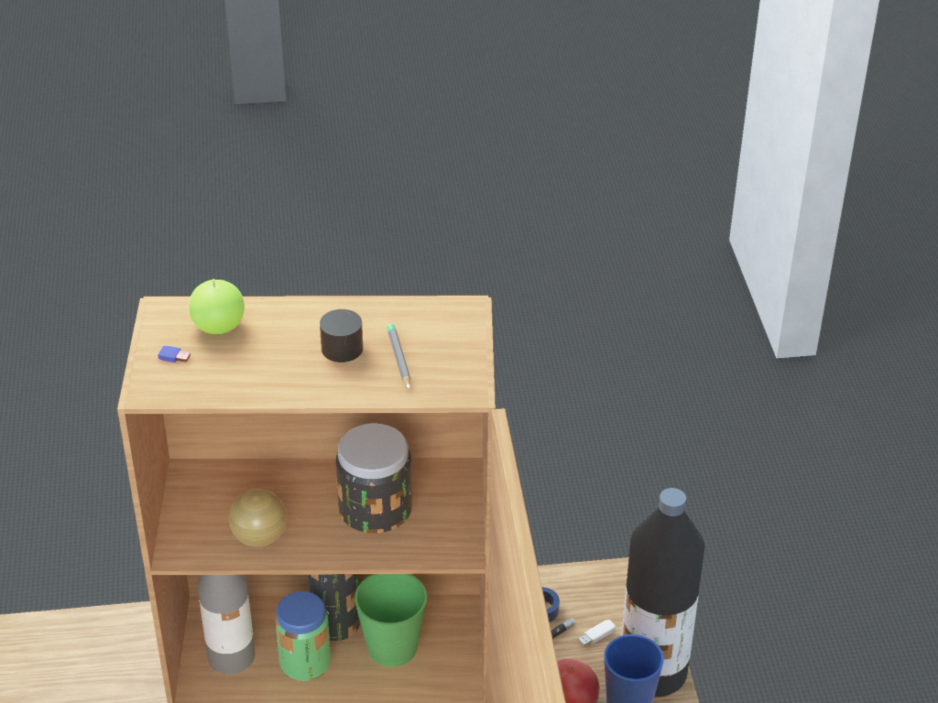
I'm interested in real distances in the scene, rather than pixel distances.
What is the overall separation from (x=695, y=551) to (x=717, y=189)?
2.160m

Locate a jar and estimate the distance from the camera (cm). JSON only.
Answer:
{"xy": [374, 478], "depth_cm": 198.6}

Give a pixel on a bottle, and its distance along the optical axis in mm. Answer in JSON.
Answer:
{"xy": [665, 586], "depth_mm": 2056}

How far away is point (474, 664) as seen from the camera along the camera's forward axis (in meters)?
2.221

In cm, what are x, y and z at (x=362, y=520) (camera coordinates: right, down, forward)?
(-12.4, 19.6, 202.9)

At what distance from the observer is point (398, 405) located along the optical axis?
184.4 centimetres

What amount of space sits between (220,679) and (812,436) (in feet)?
5.320

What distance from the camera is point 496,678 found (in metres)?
2.005

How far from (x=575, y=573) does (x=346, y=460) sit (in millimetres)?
487

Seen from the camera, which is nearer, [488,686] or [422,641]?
[488,686]

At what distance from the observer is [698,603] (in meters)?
3.127

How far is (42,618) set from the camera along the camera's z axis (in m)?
2.282

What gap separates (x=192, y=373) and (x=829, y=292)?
2210 mm

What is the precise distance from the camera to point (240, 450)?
213.3cm

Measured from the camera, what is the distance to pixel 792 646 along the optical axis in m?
3.053

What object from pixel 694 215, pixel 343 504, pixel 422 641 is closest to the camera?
pixel 343 504

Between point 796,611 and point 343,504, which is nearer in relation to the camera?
point 343,504

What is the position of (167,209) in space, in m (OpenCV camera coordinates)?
(-0.693, -0.327, 4.021)

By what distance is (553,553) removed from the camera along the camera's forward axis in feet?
10.555
